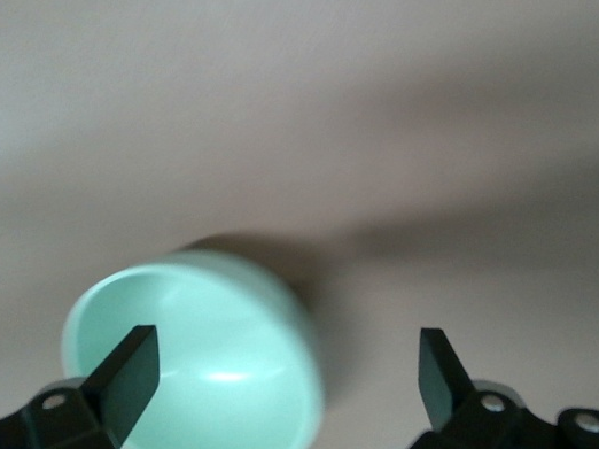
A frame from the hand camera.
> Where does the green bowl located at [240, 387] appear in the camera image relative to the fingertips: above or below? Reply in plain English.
The green bowl located at [240, 387] appears below the fingertips in the camera image.
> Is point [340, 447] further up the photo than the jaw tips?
No.
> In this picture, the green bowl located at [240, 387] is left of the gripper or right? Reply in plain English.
Relative to my fingers, the green bowl located at [240, 387] is on my left.
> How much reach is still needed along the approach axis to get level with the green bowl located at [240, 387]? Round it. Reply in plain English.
The remaining forward travel before the fingers are even with the green bowl located at [240, 387] is 9 centimeters.
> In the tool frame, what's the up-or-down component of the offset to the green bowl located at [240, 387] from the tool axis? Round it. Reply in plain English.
On the wrist cam picture, the green bowl located at [240, 387] is away from where the fingers aim, vertically, by 7 centimeters down.
